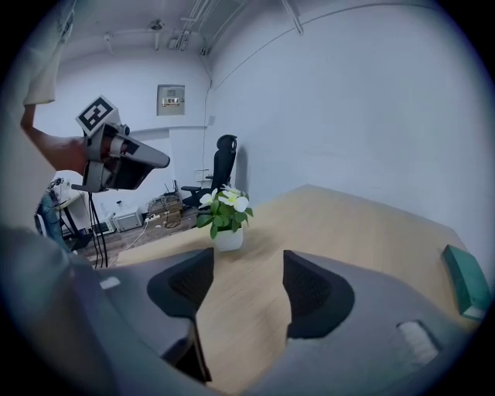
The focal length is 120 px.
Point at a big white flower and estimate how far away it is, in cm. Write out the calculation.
Location: (233, 199)
Opposite edges: (223, 193), (246, 207)
Size in pixels = sqrt((246 - 223)^2 + (207 - 193)^2) = 27 px
Physical size: about 5.1 cm
Depth = focal length * physical size / size in pixels = 120 * 5.1 / 27 = 22.7 cm
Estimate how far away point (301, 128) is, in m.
0.732
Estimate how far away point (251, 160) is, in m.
1.233
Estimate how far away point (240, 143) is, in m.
1.312
